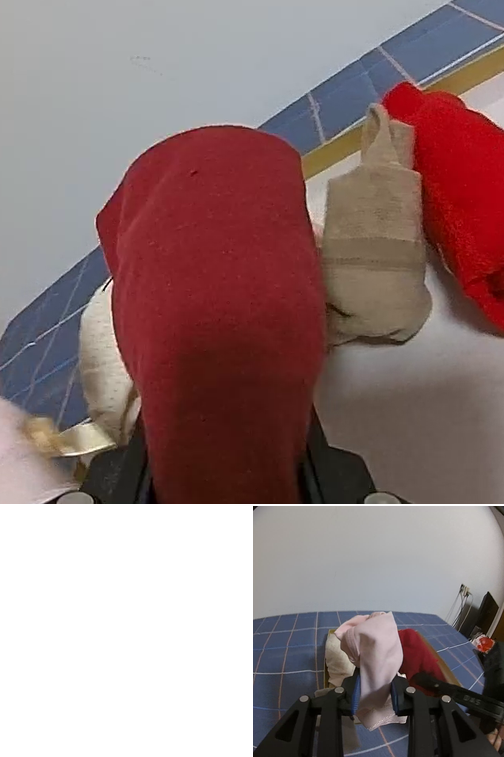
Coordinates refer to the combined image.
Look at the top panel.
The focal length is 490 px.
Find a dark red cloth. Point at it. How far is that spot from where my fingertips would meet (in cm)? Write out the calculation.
Where the fingertips would meet: pixel (229, 414), depth ≈ 12.9 cm
Dark red cloth: pixel (225, 327), depth ≈ 8.7 cm
Ahead = object depth - fingertip depth = 8.7 - 12.9 = -4.2 cm
Right of the fingertips ≈ -0.1 cm
Down from the fingertips ≈ -2.8 cm
Total distance = √(ahead² + right² + down²) = √((-4.2)² + (-0.1)² + (-2.8)²) = 5.0 cm
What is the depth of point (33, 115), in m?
0.521
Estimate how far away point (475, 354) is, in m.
0.167
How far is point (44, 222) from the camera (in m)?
0.620
